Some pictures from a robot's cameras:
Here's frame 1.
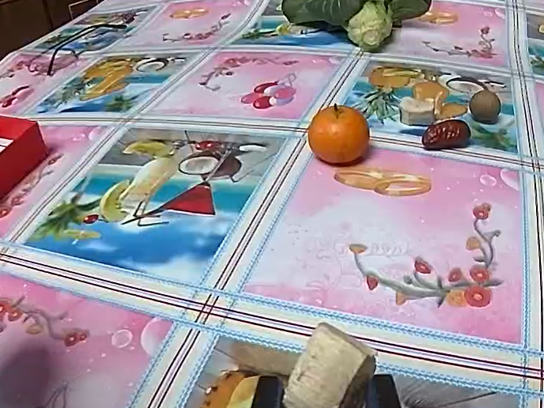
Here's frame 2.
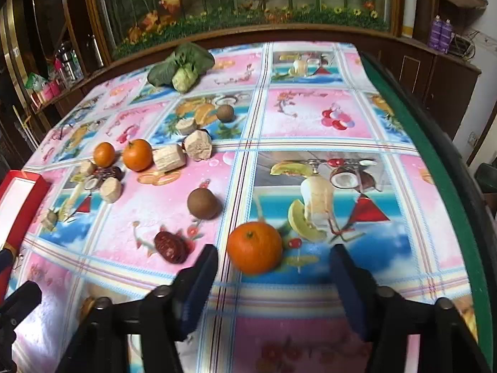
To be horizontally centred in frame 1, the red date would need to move left.
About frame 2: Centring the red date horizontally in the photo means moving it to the right.
